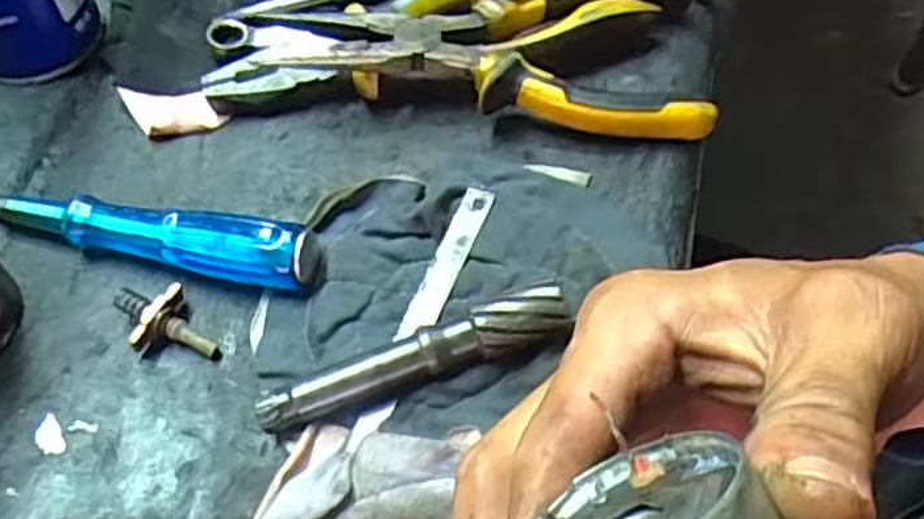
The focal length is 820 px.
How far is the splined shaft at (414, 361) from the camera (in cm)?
29.7
